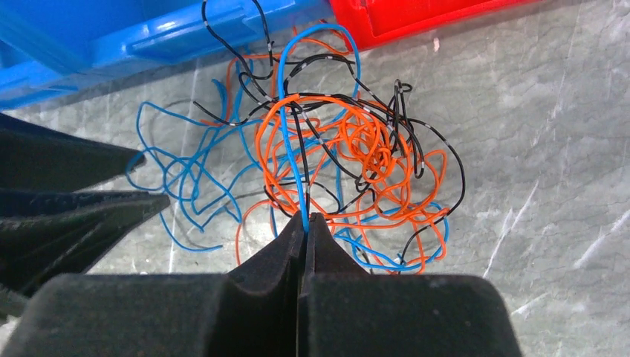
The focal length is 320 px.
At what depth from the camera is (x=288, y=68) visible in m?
0.212

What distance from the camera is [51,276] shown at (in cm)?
15.1

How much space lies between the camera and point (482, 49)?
0.182 meters

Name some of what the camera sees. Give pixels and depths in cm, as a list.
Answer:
- red bin (416, 15): 15.6 cm

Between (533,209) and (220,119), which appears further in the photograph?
(220,119)

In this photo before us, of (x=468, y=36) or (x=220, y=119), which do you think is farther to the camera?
(x=220, y=119)

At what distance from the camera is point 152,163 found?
0.256 metres

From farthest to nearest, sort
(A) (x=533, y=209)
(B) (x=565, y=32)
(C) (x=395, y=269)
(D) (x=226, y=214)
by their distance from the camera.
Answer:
(D) (x=226, y=214) > (C) (x=395, y=269) > (A) (x=533, y=209) > (B) (x=565, y=32)

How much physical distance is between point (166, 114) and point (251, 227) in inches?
4.22

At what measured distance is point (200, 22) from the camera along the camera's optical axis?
0.538 feet

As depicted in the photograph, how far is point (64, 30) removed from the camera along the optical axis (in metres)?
0.172

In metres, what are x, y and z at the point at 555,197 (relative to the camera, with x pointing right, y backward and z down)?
(0.137, -0.187, 0.012)

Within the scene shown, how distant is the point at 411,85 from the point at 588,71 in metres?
0.092

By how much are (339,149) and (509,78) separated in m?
0.106

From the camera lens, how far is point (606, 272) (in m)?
0.187

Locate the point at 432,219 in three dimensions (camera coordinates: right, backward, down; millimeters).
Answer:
(70, -201, 26)

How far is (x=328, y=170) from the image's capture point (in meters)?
0.219

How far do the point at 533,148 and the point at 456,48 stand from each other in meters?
0.073
